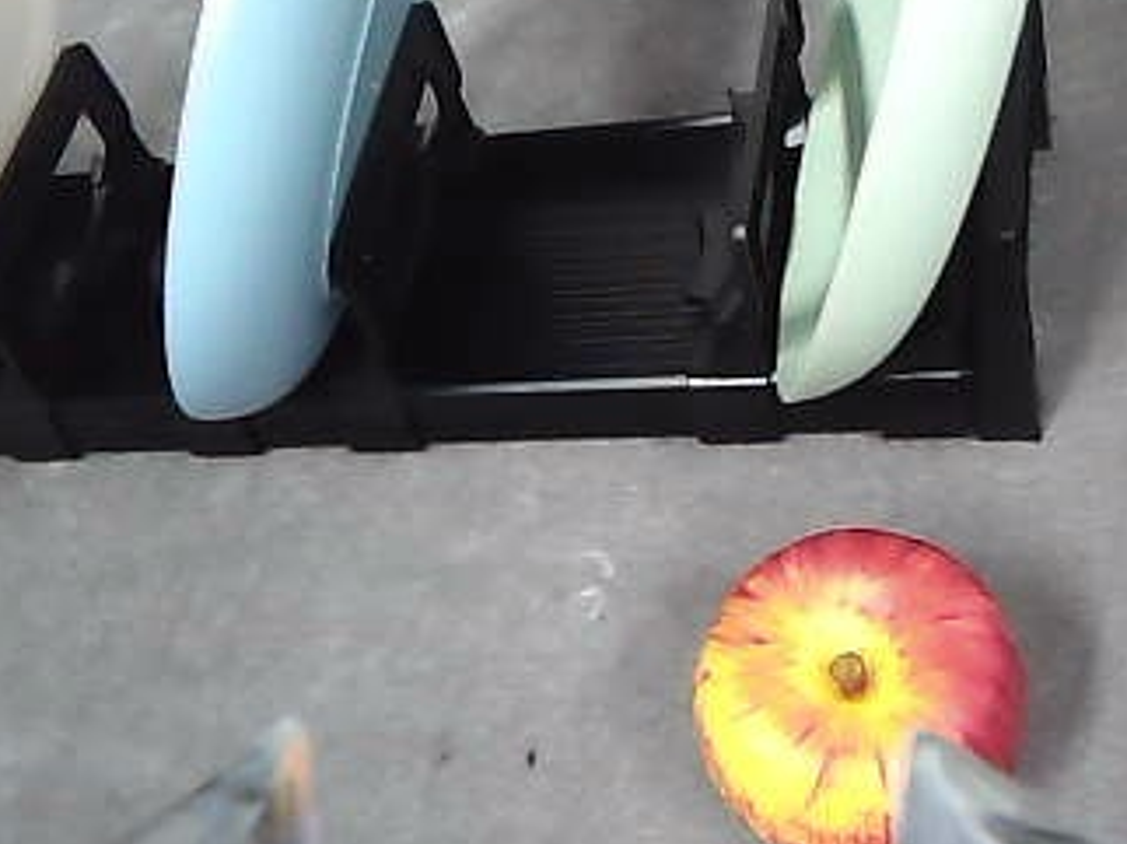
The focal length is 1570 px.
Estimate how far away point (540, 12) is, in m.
0.576
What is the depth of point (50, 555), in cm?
48.7
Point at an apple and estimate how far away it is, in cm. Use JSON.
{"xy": [855, 639], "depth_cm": 32.3}
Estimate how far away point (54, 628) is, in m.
0.469
